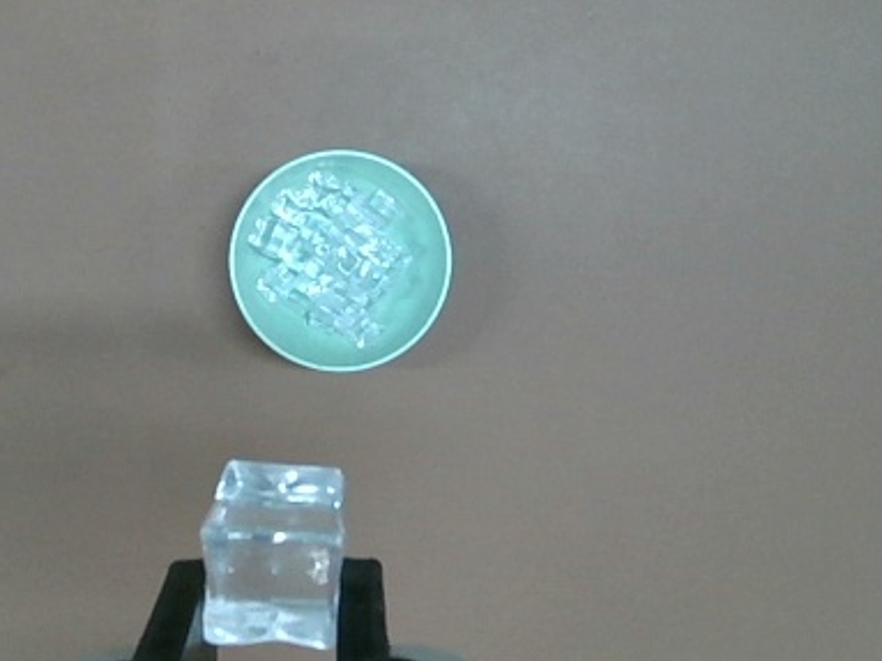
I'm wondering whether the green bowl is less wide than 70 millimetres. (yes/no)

no

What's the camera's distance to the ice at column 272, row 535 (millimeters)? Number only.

153

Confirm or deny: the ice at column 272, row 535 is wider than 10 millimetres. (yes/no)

yes

